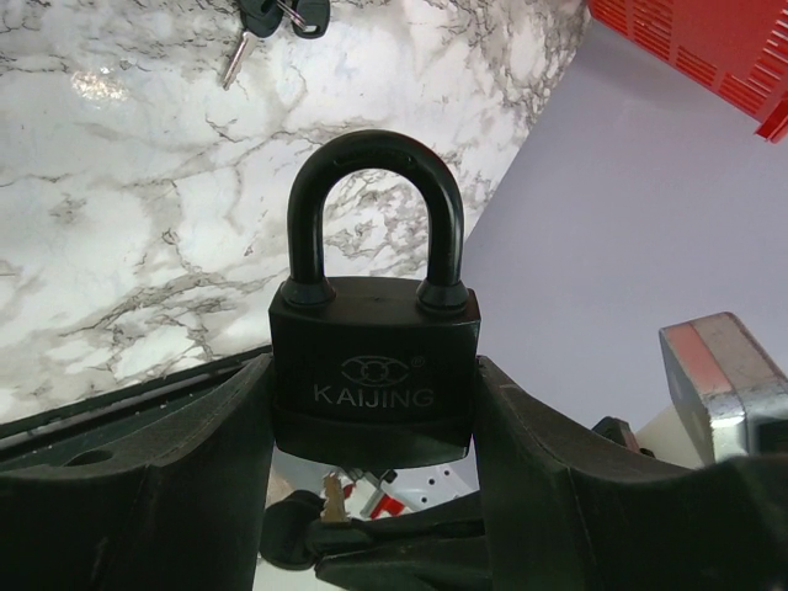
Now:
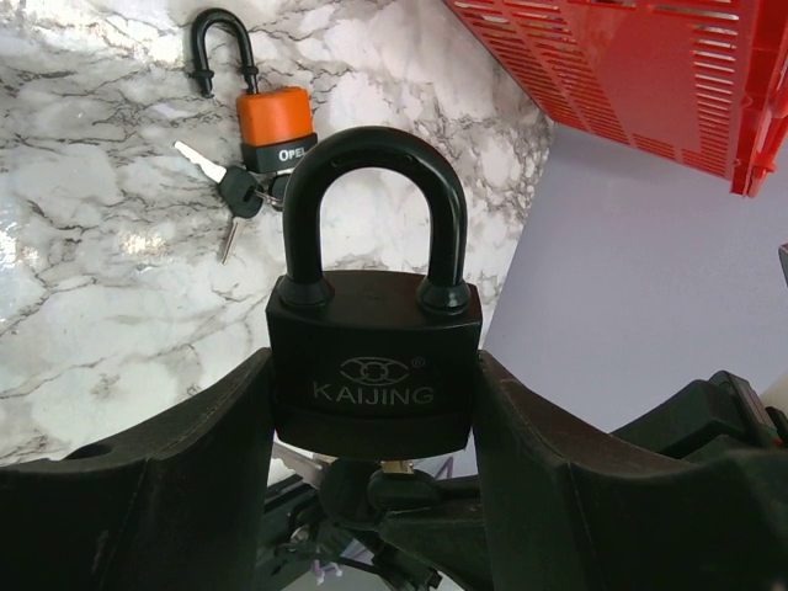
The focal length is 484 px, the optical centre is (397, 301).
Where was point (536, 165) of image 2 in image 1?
[559, 66]
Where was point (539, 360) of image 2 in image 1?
[512, 275]
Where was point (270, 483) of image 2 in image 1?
[234, 352]
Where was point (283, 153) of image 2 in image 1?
out of view
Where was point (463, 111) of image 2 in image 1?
out of view
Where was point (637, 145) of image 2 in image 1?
[676, 62]
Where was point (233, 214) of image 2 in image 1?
[244, 27]
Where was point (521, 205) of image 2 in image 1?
[533, 108]
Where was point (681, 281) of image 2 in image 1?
[672, 219]
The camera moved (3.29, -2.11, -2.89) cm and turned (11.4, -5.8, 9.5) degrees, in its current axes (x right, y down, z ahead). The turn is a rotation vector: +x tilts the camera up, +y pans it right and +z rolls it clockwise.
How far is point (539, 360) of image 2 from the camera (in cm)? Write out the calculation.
Match in image 1: (512, 275)
Lens distortion: small
Corrected for the turn = (512, 275) rotated by (-11.4, 5.8, -9.5) degrees = (568, 349)
Parallax in x = 568 - 539 = 29 px
Pixels from centre = 568 - 397 = 171 px
Depth = (focal length · move right - pixels from centre · move ahead) / parallax = (484 · 3.29 - 171 · (-2.89)) / 29 = (1592.36 - (-494.19)) / 29 = 2086.55 / 29 = 72.0 cm
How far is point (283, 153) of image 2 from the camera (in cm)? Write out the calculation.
Match in image 1: out of view, so can't triangulate
Estimated depth ≈ 28.0 cm
